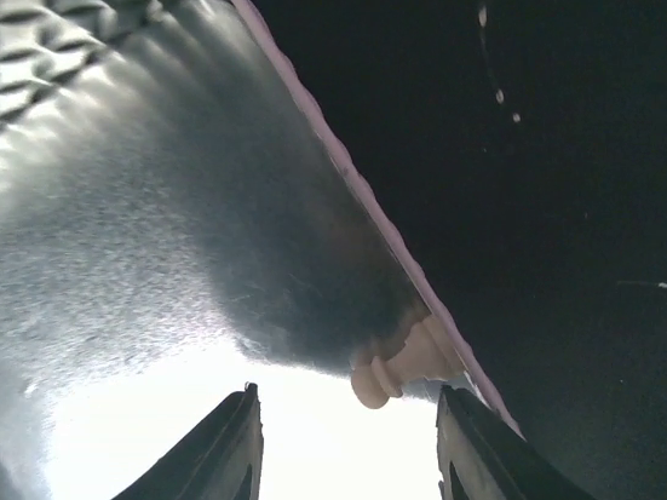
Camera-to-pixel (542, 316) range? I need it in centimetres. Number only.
12.9
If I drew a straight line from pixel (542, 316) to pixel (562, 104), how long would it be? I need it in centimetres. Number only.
5.7
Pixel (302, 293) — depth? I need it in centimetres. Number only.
12.8
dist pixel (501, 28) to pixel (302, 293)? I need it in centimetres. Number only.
8.6
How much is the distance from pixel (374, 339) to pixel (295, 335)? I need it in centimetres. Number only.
2.1
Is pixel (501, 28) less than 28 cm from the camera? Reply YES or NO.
YES
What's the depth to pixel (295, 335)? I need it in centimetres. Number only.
12.9
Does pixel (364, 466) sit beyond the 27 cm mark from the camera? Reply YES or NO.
NO
